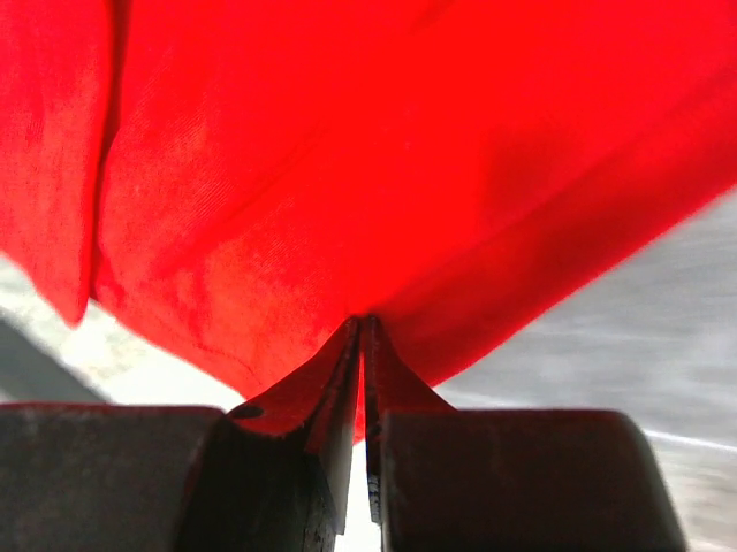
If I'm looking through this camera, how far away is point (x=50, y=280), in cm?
About 19.6 centimetres from the camera.

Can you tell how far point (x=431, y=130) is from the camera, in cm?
Maybe 11.0 centimetres.

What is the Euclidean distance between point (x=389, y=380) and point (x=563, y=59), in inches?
They're about 3.0 inches apart.

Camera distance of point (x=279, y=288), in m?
Point (x=279, y=288) sits about 0.146 metres away.

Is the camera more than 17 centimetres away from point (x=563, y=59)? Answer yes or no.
No.

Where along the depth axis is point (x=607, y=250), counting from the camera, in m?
0.108 metres, roughly.

